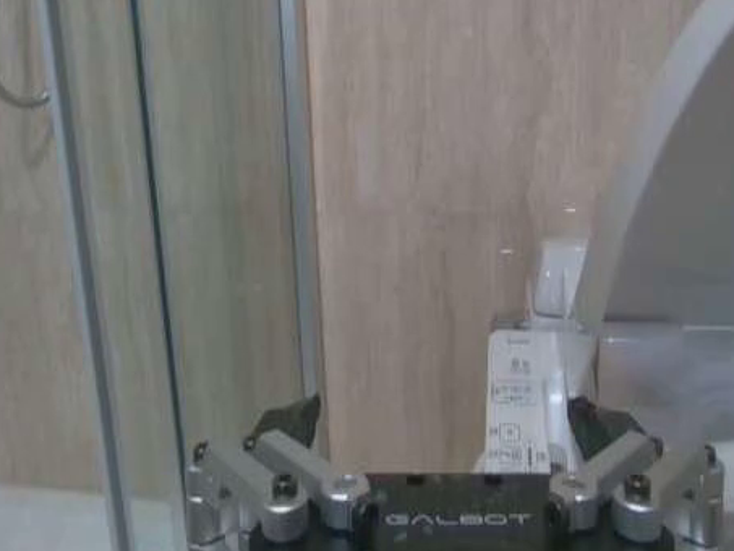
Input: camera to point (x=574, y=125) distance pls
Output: 83.2 cm
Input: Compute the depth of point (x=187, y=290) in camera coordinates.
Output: 65.6 cm
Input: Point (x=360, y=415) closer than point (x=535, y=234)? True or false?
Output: False
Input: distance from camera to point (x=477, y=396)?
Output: 97.2 cm
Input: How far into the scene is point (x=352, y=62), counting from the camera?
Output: 92.3 cm
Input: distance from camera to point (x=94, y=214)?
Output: 56.7 cm
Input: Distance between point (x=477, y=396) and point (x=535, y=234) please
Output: 25.4 cm
